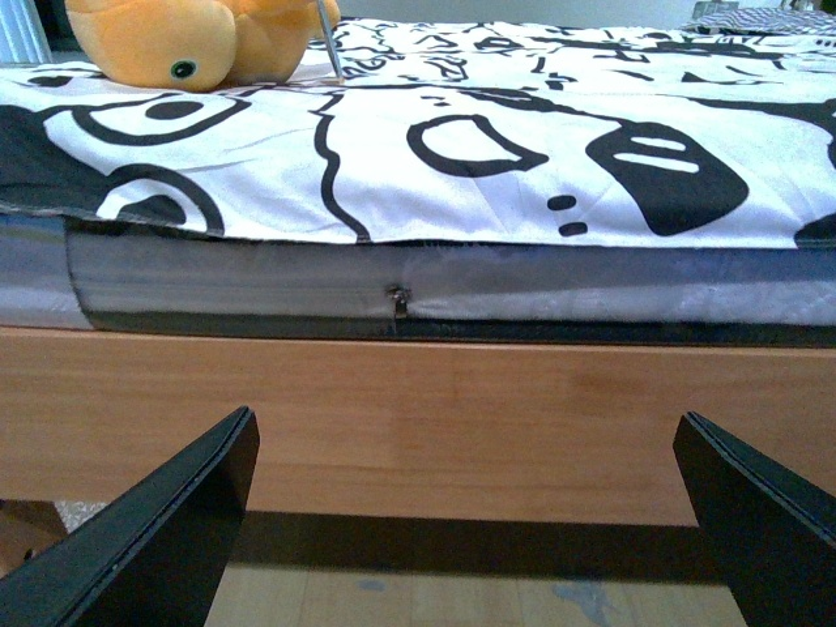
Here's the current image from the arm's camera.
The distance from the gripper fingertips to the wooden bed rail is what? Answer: 22.6 cm
